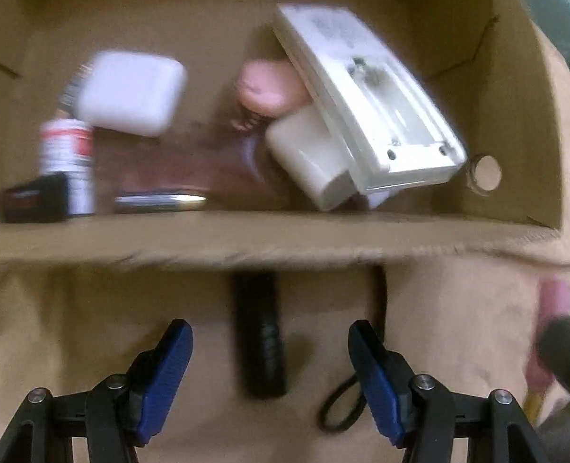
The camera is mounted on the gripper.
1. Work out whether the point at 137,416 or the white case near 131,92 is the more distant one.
I'd go with the white case near 131,92.
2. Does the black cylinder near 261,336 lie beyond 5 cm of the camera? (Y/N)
Y
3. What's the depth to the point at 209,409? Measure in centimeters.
Its depth is about 11.3 cm.
